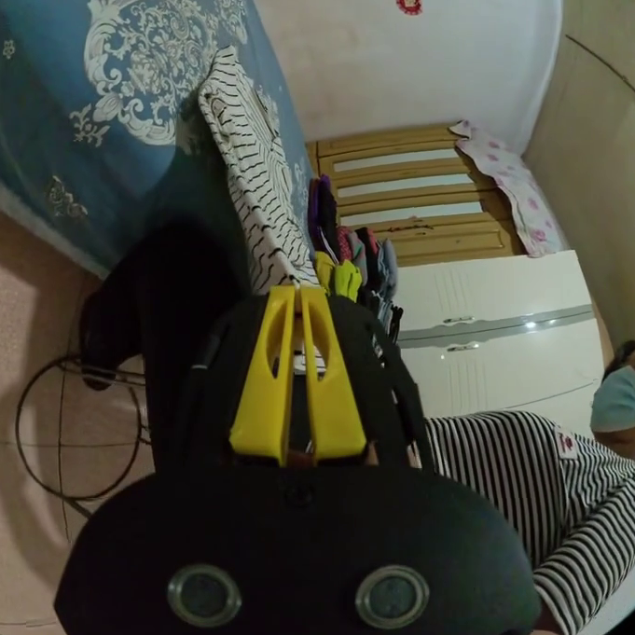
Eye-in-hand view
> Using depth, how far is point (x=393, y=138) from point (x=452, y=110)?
Just about 3.3 feet.
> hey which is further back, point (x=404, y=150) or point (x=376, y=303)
Point (x=404, y=150) lies farther out.
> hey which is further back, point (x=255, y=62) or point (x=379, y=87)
Point (x=379, y=87) is more distant.
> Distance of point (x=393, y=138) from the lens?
The camera is 9.9 feet from point (x=393, y=138).
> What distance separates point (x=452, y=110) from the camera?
Roughly 8.7 feet.
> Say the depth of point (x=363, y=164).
It's roughly 9.9 feet from the lens.
